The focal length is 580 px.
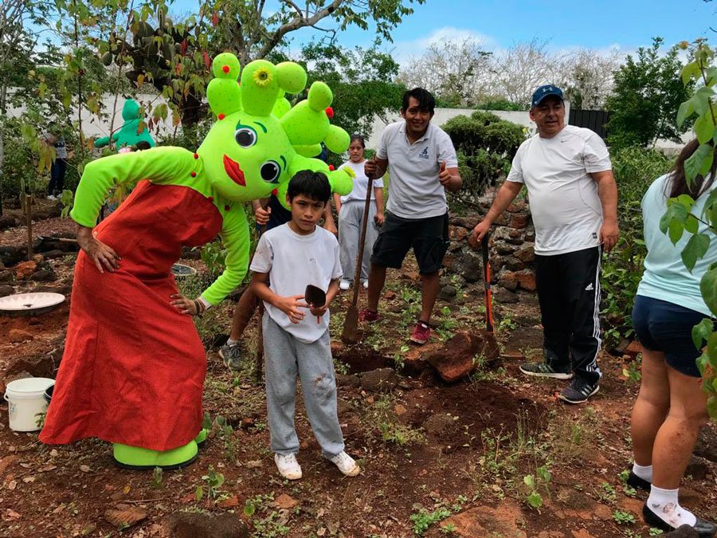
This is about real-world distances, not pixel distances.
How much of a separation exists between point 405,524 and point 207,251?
2.74 metres

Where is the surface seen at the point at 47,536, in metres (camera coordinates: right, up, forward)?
(-1.26, -1.09, 2.36)

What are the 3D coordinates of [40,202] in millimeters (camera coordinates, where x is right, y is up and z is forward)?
(-6061, 1259, 11055)

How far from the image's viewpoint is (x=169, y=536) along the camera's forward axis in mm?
2352

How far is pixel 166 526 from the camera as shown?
240 centimetres

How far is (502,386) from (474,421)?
57cm

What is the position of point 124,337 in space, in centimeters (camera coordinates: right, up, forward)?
(-108, -32, 268)

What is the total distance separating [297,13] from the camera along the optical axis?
9.88 meters

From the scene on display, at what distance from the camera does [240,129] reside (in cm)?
270

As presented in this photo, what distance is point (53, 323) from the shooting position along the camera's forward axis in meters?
4.90

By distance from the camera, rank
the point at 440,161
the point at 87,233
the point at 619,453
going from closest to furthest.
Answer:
the point at 87,233 → the point at 619,453 → the point at 440,161

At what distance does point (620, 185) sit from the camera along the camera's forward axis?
5445mm

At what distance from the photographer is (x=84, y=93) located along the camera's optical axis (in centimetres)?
629

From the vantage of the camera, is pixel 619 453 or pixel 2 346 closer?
pixel 619 453

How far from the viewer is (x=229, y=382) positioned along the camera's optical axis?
12.4 feet

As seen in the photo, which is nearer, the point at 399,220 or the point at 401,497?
the point at 401,497

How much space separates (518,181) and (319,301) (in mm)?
2073

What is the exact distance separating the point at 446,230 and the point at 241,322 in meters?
1.74

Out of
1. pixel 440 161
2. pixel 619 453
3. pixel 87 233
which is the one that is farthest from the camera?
pixel 440 161

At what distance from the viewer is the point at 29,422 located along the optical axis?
3096mm

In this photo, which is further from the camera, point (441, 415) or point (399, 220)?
point (399, 220)

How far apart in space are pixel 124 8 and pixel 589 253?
333 centimetres

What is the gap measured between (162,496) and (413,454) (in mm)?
1243
